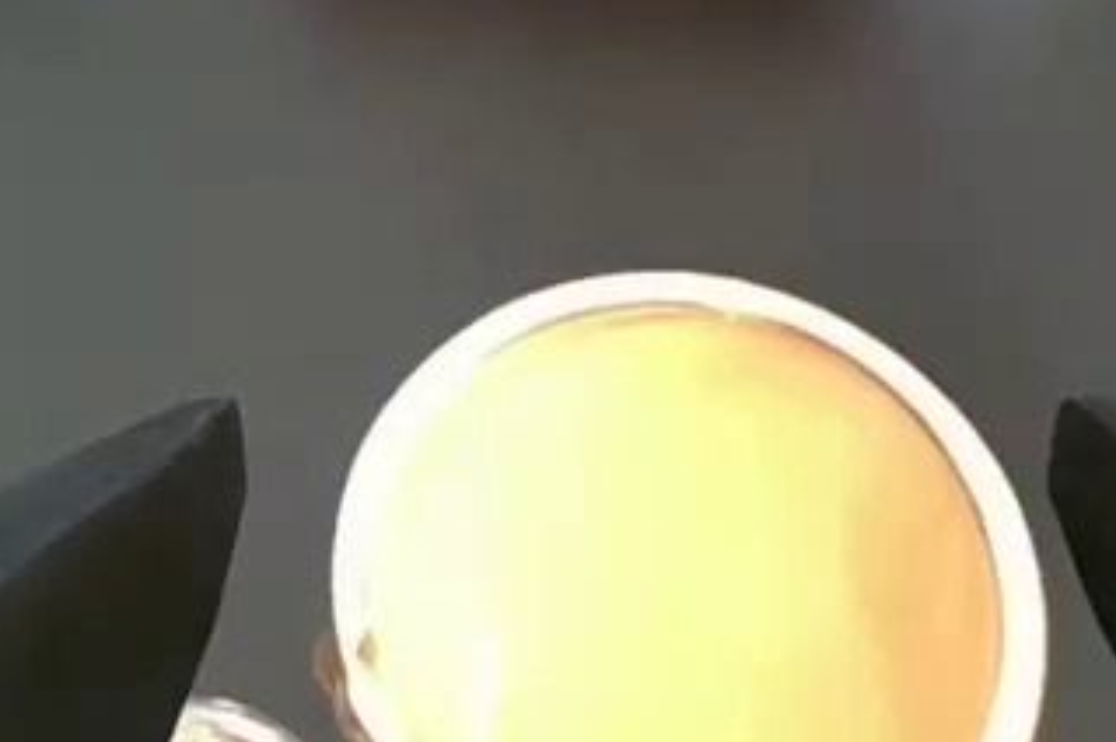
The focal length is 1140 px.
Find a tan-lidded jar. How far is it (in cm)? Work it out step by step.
Pixel: (673, 393)
Edges: (334, 579), (1037, 579)
Size in pixels = 1037 - 334 = 703 px
Actual size: about 5.8 cm
Distance = focal length * actual size / size in pixels = 1140 * 5.8 / 703 = 9.4 cm
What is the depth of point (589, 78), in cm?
29.2
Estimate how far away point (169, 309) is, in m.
0.243
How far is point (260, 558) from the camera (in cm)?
21.0
